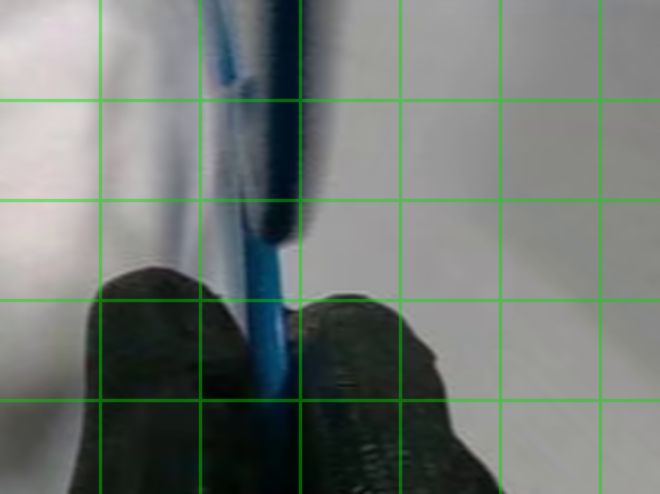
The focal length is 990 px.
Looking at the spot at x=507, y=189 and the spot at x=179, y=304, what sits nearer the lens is the spot at x=179, y=304.
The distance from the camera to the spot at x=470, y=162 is 28 cm.
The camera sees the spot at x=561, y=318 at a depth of 25 cm.
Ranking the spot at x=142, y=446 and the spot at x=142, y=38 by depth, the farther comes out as the spot at x=142, y=38.
